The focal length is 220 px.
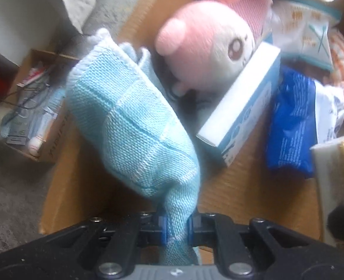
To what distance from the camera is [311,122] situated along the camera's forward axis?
6.77 inches

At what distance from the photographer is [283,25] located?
0.727 feet

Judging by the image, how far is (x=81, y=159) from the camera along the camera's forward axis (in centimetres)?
12.1

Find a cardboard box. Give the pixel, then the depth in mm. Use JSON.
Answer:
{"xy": [236, 193], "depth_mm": 219}

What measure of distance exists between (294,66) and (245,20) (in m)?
0.08

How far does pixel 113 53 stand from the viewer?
0.299 ft

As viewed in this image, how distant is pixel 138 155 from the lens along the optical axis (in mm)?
98

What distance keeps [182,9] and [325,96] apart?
0.15 meters

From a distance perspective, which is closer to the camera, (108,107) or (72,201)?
(108,107)

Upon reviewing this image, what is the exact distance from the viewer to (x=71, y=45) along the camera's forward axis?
2.197ft

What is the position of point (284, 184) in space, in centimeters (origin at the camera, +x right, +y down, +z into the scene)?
(12.6, 4.8, 22.0)

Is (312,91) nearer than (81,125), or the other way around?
(81,125)

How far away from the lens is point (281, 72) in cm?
21.9

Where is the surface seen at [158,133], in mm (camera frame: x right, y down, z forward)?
(-6, -3, 101)

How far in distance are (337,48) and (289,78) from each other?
3.96 inches

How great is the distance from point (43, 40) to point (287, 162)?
78.5 cm

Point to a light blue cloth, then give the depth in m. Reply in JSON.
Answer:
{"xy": [127, 116], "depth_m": 0.094}

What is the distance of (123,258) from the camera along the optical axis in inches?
2.42

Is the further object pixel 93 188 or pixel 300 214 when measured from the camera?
pixel 300 214
